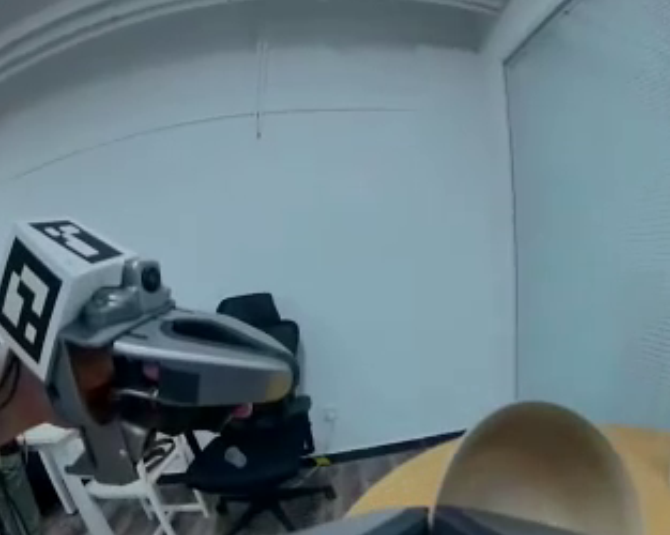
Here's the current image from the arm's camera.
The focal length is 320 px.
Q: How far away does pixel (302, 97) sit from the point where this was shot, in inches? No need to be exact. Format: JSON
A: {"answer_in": 76}
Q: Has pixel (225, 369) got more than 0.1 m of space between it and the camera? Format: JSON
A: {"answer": true}
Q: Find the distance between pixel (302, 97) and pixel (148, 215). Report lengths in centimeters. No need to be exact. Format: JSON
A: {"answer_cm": 108}
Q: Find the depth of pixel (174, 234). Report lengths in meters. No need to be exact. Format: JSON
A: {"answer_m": 1.89}
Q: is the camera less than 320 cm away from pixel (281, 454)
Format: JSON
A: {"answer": true}
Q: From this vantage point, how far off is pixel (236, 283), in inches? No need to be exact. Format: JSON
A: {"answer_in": 74}
